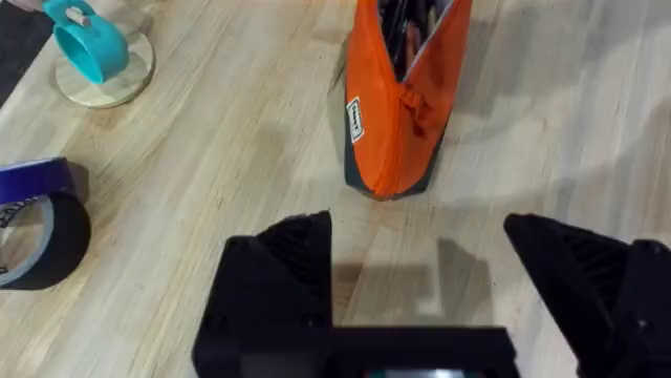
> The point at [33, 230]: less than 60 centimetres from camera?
yes
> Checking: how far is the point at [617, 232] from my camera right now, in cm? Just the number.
34.6
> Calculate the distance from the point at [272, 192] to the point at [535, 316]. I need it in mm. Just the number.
257
